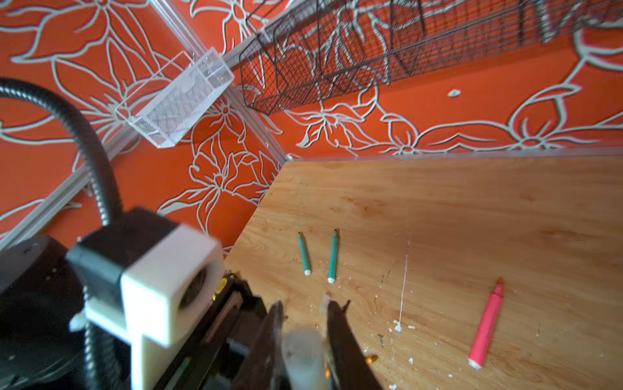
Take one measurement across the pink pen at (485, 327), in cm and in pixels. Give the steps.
True size ≈ 12.8 cm
Opposite edges: (473, 367), (502, 278)
Size in the image = sqrt((502 - 473)^2 + (367 - 278)^2) = 94 px
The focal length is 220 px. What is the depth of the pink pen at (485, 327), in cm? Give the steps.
Depth = focal length * true size / size in the image = 220 * 12.8 / 94 = 30.0 cm
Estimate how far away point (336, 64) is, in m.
0.50
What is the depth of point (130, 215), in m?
0.10
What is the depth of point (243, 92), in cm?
73.8
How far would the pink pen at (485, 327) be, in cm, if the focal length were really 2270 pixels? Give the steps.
Depth = focal length * true size / size in the image = 2270 * 12.8 / 94 = 309.1 cm
